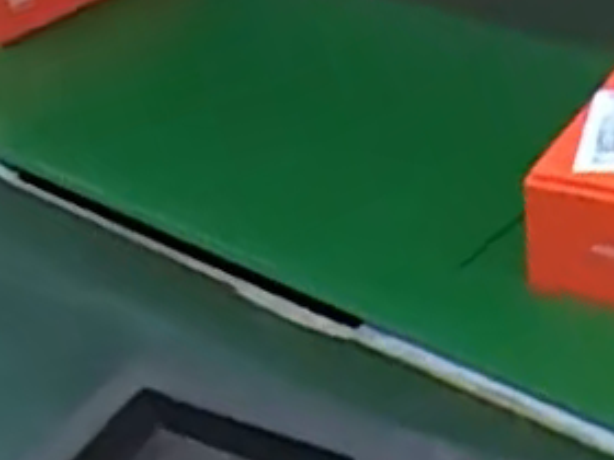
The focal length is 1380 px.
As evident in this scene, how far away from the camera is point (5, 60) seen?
97.8cm

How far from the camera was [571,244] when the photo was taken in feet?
1.870

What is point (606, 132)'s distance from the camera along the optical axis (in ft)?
1.904

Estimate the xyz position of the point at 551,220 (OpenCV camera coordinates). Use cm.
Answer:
(10.3, -0.4, 57.5)

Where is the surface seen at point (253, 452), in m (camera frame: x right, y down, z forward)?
(-0.020, 0.083, 0.516)

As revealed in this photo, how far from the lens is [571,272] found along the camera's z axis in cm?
57.6

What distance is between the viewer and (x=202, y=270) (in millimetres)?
644

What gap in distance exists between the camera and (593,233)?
56.2 centimetres

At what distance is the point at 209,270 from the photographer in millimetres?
643

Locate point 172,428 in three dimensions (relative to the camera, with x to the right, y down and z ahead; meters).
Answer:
(-0.051, 0.076, 0.533)

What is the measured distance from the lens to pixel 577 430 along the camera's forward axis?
0.521m

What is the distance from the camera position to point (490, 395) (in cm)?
53.9
